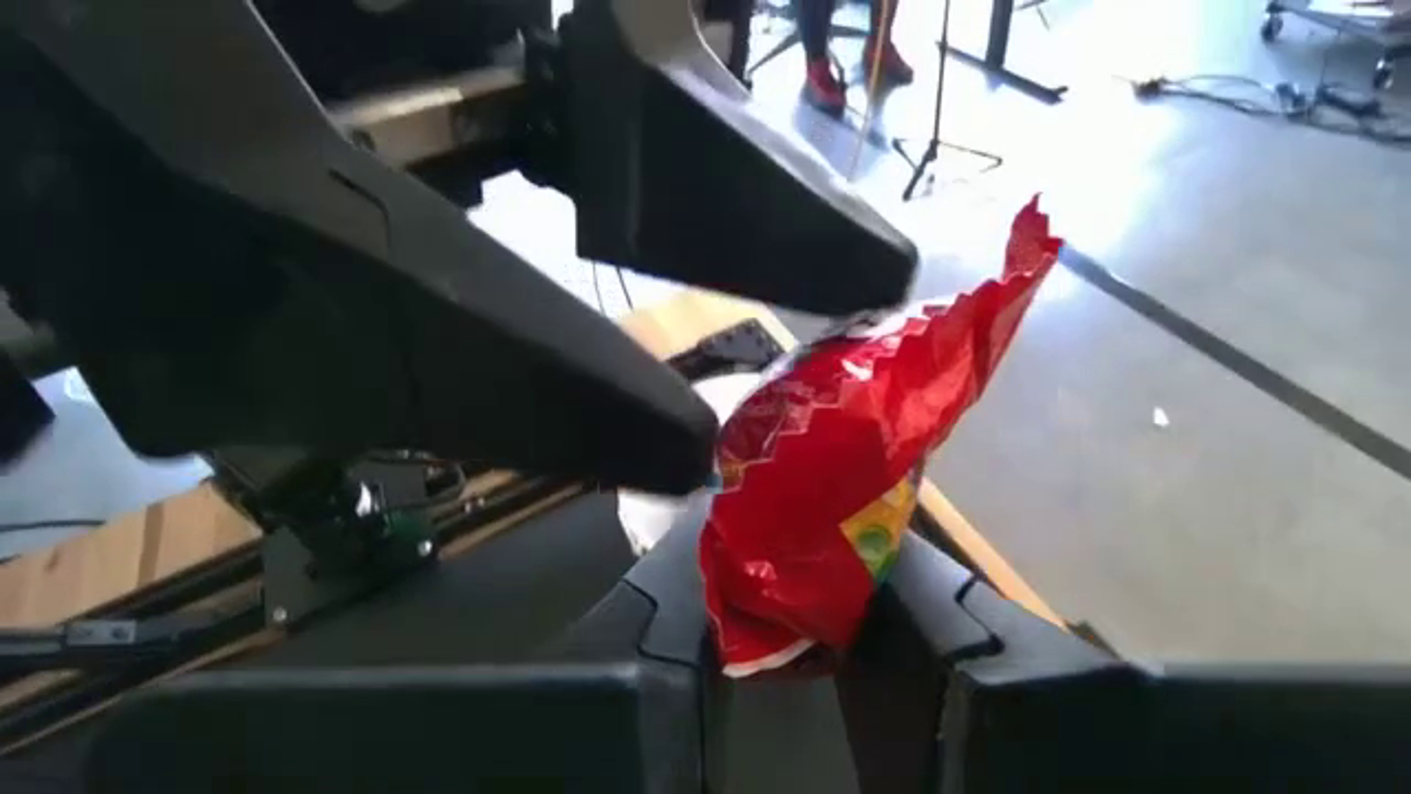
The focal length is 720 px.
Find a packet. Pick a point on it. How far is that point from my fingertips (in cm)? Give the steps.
Where the fingertips would meet: pixel (789, 518), depth ≈ 10.9 cm
Packet: pixel (885, 420), depth ≈ 7.0 cm
Ahead = object depth − fingertip depth = 7.0 − 10.9 = -3.9 cm
Right of the fingertips ≈ 0.6 cm
Down from the fingertips ≈ -1.6 cm
Distance = √(ahead² + right² + down²) = √((-3.9)² + 0.6² + (-1.6)²) = 4.3 cm
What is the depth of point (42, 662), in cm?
45.8
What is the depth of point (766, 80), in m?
3.252
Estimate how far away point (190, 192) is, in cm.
7.2
